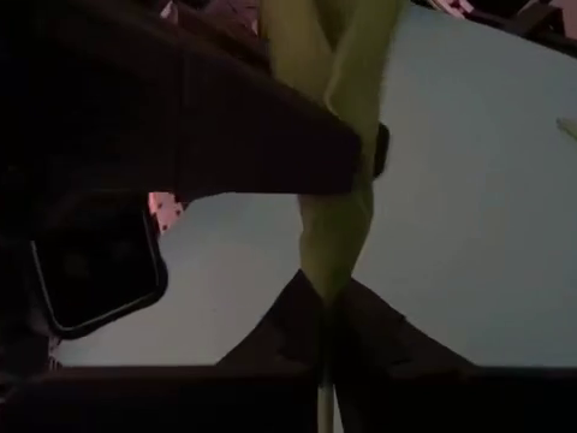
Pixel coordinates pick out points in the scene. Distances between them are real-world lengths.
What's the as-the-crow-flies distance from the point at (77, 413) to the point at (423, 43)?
0.458 m
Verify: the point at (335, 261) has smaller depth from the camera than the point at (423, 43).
yes
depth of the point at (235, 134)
0.069 m
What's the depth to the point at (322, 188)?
0.074 m
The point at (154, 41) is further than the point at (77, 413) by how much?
0.031 m
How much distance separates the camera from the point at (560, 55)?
0.310 m
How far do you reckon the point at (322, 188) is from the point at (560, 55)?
0.343 m
